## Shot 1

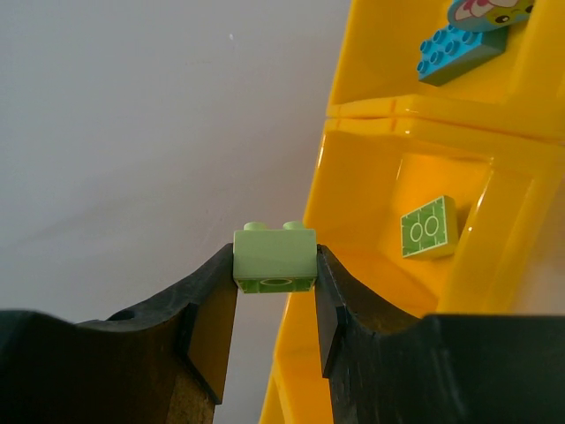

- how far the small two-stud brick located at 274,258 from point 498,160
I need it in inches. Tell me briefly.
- ~4.3 inches
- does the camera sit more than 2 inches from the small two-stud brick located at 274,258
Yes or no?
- yes
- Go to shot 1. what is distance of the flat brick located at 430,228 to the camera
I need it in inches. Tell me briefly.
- 8.8 inches from the camera.
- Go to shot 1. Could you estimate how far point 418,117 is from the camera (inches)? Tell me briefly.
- Somewhere near 6.5 inches.
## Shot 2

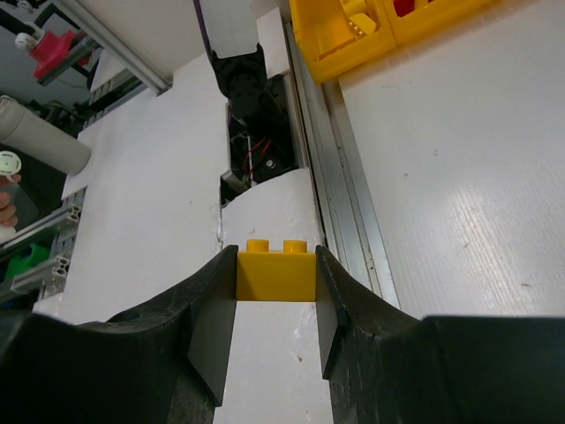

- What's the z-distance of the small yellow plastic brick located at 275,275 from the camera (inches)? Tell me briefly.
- About 5.3 inches.
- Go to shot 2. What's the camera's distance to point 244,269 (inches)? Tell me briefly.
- Estimated at 5.3 inches.
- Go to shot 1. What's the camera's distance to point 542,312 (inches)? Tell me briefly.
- Roughly 6.8 inches from the viewpoint.
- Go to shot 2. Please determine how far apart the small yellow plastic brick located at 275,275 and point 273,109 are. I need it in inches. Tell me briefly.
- Roughly 15.6 inches in a straight line.
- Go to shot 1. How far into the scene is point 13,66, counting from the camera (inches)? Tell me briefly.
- Approximately 13.7 inches.
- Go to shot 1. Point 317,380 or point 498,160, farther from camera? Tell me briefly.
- point 317,380
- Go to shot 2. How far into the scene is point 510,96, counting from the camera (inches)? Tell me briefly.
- About 14.7 inches.
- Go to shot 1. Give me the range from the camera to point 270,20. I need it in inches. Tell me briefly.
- The depth is 14.9 inches.
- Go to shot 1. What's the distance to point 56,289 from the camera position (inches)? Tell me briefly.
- Maybe 16.1 inches.
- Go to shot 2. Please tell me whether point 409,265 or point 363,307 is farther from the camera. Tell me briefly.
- The farther one is point 409,265.
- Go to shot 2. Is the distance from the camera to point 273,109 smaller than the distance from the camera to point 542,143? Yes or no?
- no
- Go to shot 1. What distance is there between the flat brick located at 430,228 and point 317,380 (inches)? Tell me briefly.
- The distance is about 7.1 inches.
